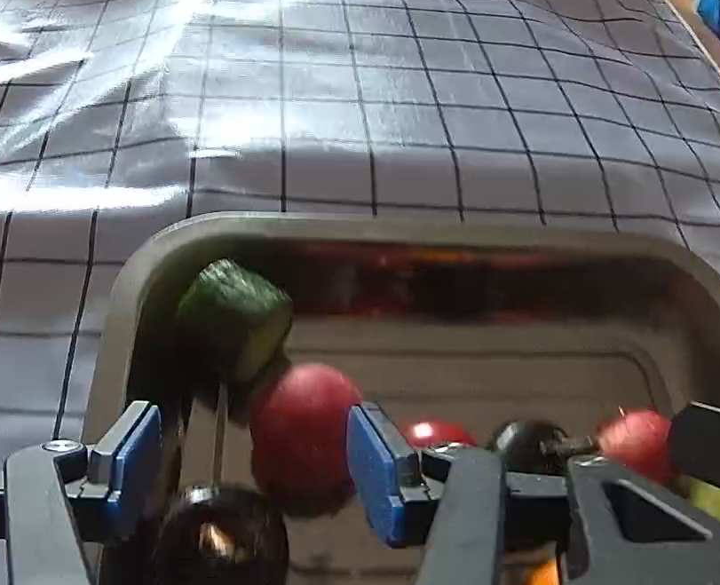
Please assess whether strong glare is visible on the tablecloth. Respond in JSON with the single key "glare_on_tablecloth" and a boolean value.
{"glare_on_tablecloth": true}
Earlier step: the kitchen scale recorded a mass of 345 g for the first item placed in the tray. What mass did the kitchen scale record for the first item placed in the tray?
The kitchen scale recorded a mass of 345 g.
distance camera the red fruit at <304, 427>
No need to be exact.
Roughly 20 centimeters.
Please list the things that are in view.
In view are a checked tablecloth, a metal tray, several red round items, a green cylindrical piece, dark rounded items, and grey gripper parts with blue pads.
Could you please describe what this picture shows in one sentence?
Grey gripper jaws with blue pads are positioned over a metal tray holding red, green and dark produce-like items, on a shiny checked tablecloth.
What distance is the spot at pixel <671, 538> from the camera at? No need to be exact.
Roughly 8 centimeters.
